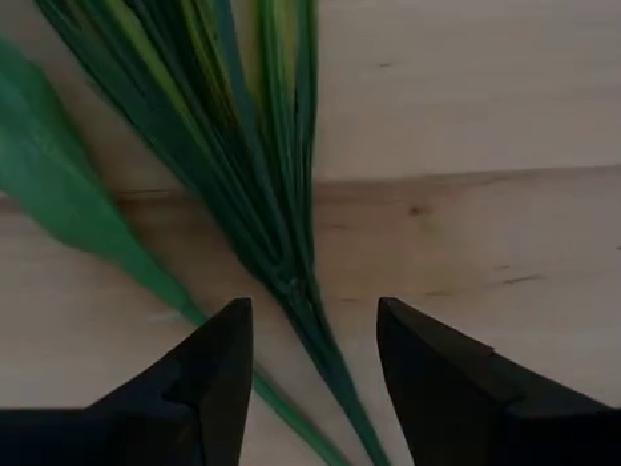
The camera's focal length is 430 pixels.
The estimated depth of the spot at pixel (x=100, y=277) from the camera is 117 mm.
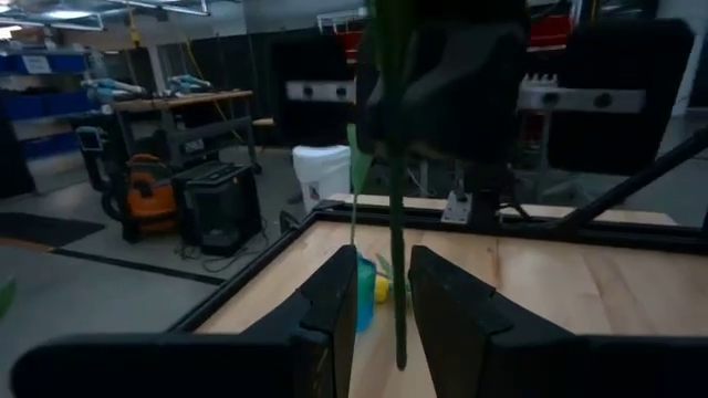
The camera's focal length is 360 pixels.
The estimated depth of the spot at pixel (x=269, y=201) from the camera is 3368 mm.
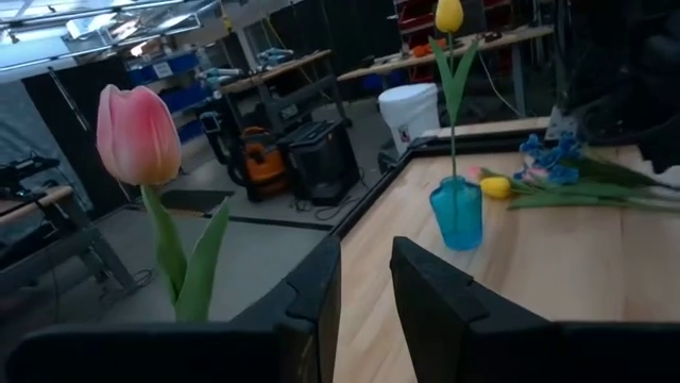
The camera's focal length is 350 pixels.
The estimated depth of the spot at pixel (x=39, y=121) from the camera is 3355 mm.
